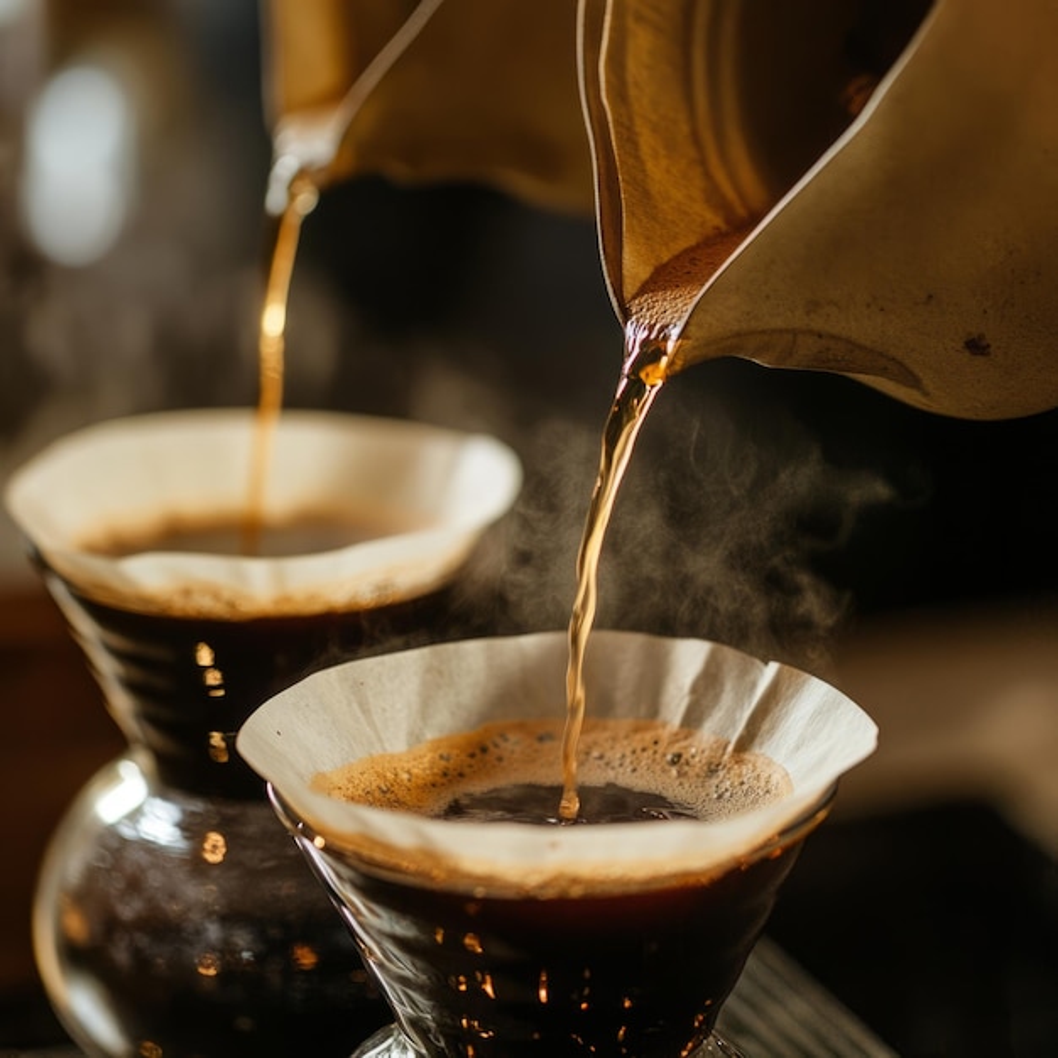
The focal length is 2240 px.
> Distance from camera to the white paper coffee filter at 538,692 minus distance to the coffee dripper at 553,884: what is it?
9.0 centimeters
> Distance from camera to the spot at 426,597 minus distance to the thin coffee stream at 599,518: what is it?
10.8 centimeters
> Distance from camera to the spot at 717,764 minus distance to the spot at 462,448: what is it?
-19.9 centimeters
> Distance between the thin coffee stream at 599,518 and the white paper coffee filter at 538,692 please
5.2 centimeters
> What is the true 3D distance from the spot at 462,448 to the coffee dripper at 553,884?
28.3 centimeters
